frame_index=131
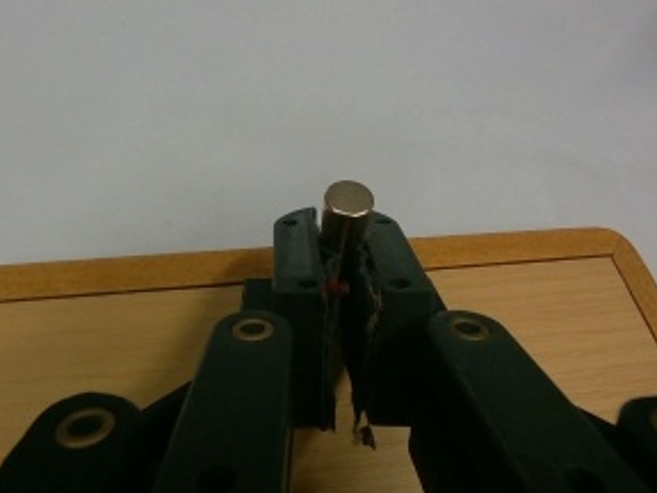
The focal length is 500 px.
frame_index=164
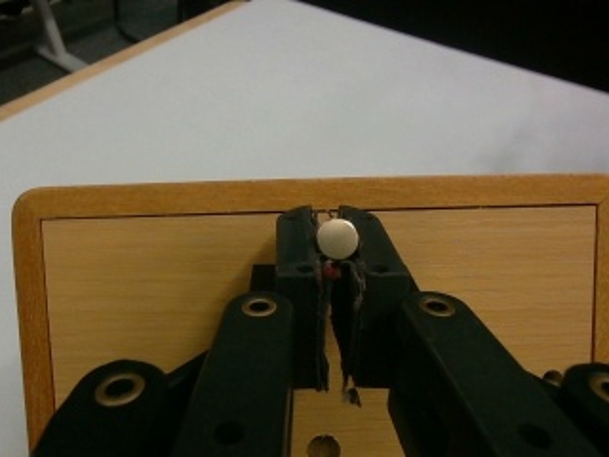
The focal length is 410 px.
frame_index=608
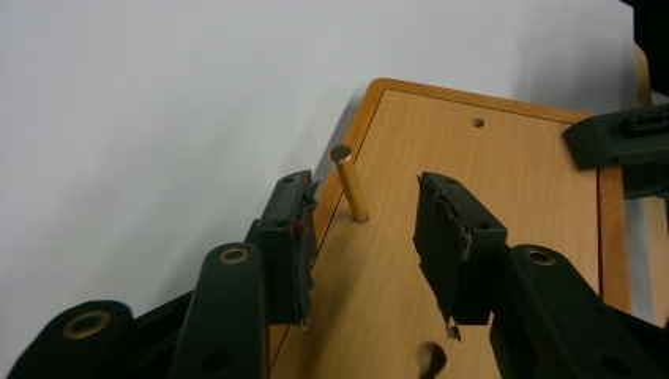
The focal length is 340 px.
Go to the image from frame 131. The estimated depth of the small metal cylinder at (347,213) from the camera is 8.3cm.
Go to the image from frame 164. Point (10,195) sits 27.7cm from the camera.
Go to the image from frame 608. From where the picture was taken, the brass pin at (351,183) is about 13.0cm away.
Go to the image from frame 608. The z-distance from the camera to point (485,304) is 7.3cm.
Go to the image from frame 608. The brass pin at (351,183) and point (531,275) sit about 7.7cm from each other.
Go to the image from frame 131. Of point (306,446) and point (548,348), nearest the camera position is point (306,446).
